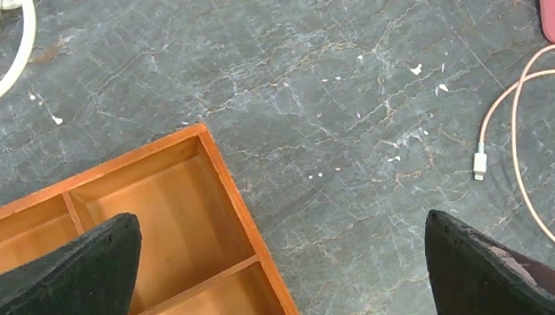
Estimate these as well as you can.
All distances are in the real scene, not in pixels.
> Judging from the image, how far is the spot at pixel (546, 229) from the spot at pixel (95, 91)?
about 344 mm
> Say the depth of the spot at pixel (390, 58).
about 385 mm
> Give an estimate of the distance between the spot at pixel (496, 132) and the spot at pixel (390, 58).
about 101 mm
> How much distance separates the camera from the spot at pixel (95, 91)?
about 347 mm
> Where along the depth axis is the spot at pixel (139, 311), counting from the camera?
about 308 mm
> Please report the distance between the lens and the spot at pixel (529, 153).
about 379 mm
